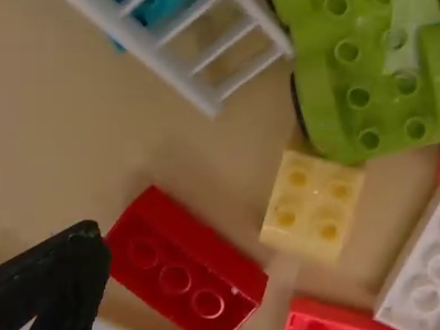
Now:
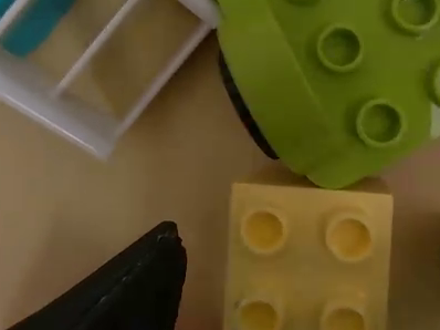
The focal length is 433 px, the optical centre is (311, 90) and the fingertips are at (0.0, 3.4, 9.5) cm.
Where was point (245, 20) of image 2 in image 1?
[310, 66]
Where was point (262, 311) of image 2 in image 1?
[287, 215]
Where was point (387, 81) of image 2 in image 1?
[379, 118]
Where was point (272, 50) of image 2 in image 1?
[321, 87]
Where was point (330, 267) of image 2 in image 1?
[326, 201]
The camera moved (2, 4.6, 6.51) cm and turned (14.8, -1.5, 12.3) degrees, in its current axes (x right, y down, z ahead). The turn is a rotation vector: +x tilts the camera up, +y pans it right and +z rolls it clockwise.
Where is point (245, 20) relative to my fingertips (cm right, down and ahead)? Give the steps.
Match in image 1: (310, 66)
Lens distortion: small
Without the rotation = (310, 66) rotated by (-14.8, 1.5, -12.3) degrees = (328, 178)
Shift in y = 178 - 20 = 158 px
Pixels from centre = 178 - 90 = 88 px
Depth = (focal length * move down - pixels from centre * move ahead) / shift = (433 * 4.6 - 88 * 6.51) / 158 = (1991.8 - 572.88) / 158 = 1418.92 / 158 = 9.0 cm
Right of the camera = (x - centre x) * depth / focal length = (245 - 311) * 9.0 / 433 = -1.4 cm
Down from the camera = (y - centre y) * depth / focal length = (20 - 90) * 9.0 / 433 = -1.5 cm
Offset = (right, down, depth) - fingertips = (-1.4, -1.5, 9.0) - (0.0, 3.4, 9.5) = (-1.4, -4.9, -0.5) cm
Is that point where the fingertips would close? no
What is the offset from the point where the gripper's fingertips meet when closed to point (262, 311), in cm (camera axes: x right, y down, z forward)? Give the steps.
Match in image 1: (287, 215)
Lens distortion: small
Without the rotation = (287, 215) rotated by (-14.8, 1.5, -12.3) degrees = (340, 350)
Shift in x = 340 - 262 = 78 px
Pixels from centre = 340 - 311 = 29 px
Depth = (focal length * move right - pixels from centre * move ahead) / shift = (433 * 2 - 29 * 6.51) / 78 = (866 - 188.79) / 78 = 677.21 / 78 = 8.7 cm
Right of the camera = (x - centre x) * depth / focal length = (262 - 311) * 8.7 / 433 = -1.0 cm
Down from the camera = (y - centre y) * depth / focal length = (311 - 90) * 8.7 / 433 = 4.4 cm
Offset = (right, down, depth) - fingertips = (-1.0, 4.4, 8.7) - (0.0, 3.4, 9.5) = (-1.0, 1.0, -0.8) cm
Is that point where the fingertips would close? yes
